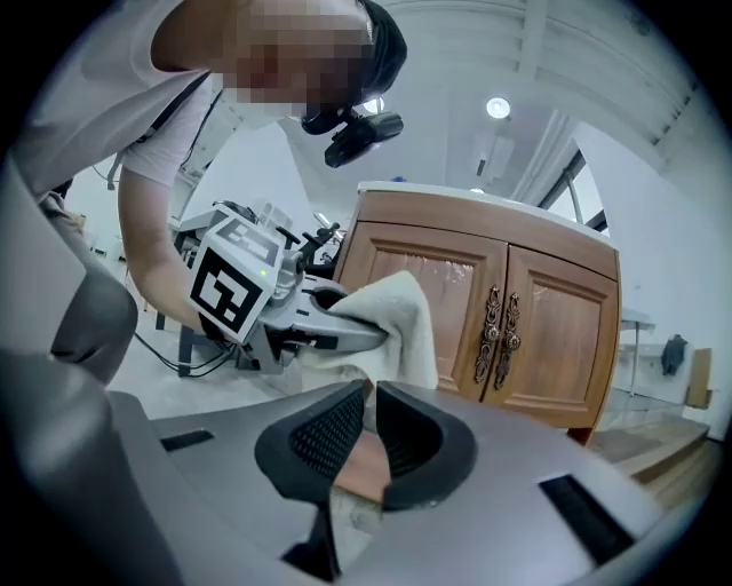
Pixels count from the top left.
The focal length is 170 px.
Q: Give me the depth of pixel (399,346). Measure in centimeters.
A: 18.7 cm
Q: From the camera, how far is pixel (458,254) (centimeters)?
A: 26.1 cm
Q: Find how much deeper pixel (262,166) is than pixel (407,305) in this image. Measure in centimeters.
A: 272.5 cm
Q: Estimate how far from the lens pixel (279,246) is. Measure in centimeters.
A: 17.2 cm
